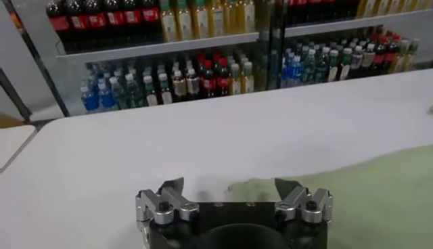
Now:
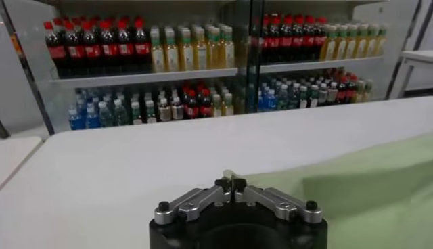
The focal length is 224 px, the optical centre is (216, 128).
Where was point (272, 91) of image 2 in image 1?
[298, 58]
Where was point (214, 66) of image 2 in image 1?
[232, 31]
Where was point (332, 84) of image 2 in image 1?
[369, 46]
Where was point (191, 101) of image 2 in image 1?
[207, 72]
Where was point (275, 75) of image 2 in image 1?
[301, 39]
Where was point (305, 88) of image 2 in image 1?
[336, 52]
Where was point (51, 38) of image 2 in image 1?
[52, 8]
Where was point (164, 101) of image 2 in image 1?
[178, 73]
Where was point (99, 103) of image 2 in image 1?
[110, 79]
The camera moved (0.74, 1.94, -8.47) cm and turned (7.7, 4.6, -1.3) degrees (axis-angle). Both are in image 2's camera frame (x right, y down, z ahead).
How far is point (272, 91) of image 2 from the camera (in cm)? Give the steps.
Match in image 1: (298, 58)
Lens distortion: small
Corrected for the turn = (298, 58) rotated by (-7.7, -4.6, 1.3) degrees = (277, 93)
Shift in x = 277 - 272 = 5 px, too small to triangulate
Depth by eye ≈ 129.9 cm
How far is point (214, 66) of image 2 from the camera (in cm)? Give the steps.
Match in image 1: (232, 31)
Lens distortion: small
Corrected for the turn = (232, 31) rotated by (-7.7, -4.6, 1.3) degrees = (215, 65)
Shift in x = 215 - 214 = 1 px, too small to triangulate
Depth by eye ≈ 116.2 cm
